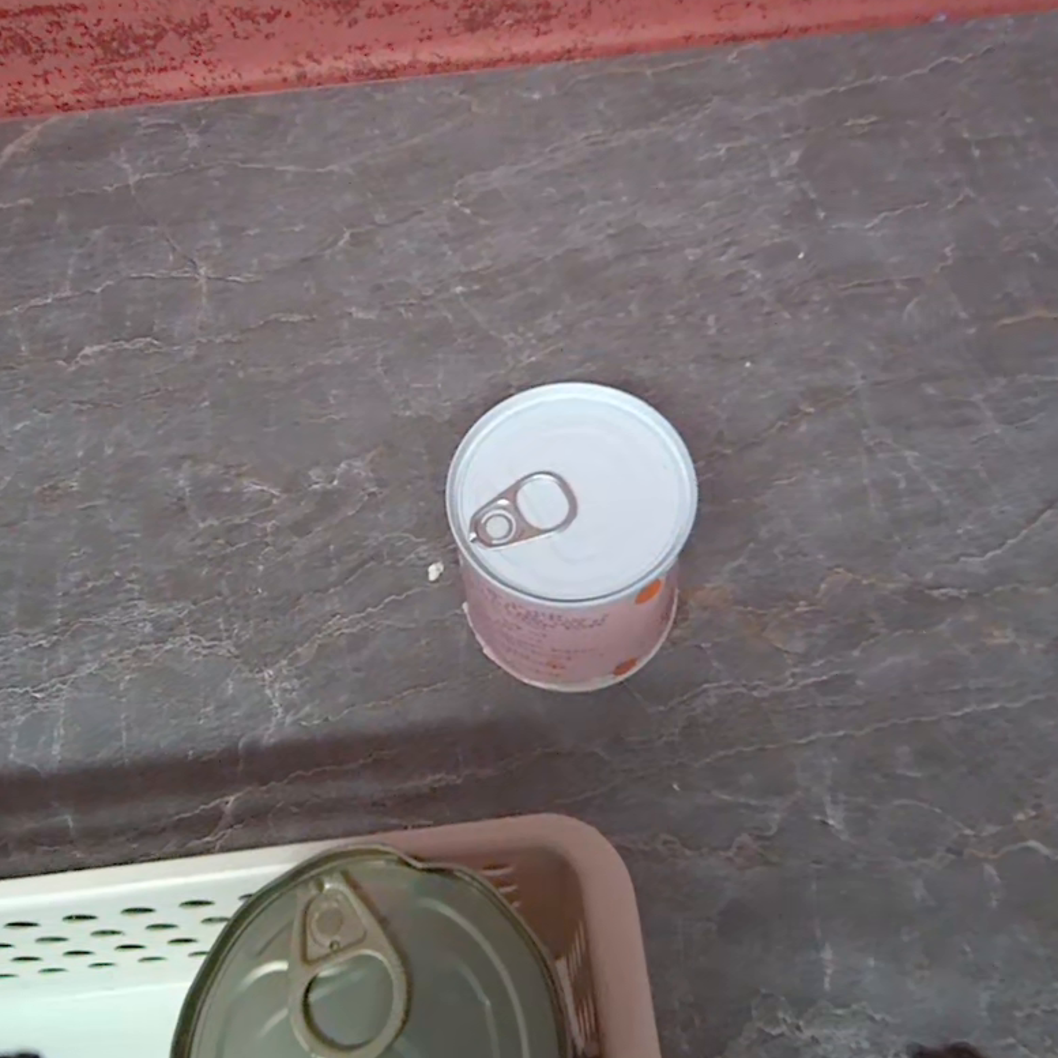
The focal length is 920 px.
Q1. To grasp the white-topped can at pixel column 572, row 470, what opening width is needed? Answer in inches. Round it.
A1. 3 inches

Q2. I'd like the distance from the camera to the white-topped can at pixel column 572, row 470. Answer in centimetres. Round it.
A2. 28 centimetres

